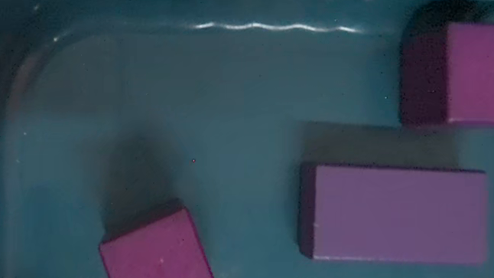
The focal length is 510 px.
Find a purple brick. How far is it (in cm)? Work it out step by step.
Pixel: (372, 213)
Endpoints: (299, 211), (487, 218)
Size in pixels = √((487 − 299)² + (218 − 211)²) = 188 px
True size ≈ 6.1 cm
Depth = focal length × true size / size in pixels = 510 × 6.1 / 188 = 16.5 cm
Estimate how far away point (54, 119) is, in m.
0.17
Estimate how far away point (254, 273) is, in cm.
17.9
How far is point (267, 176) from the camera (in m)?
0.18
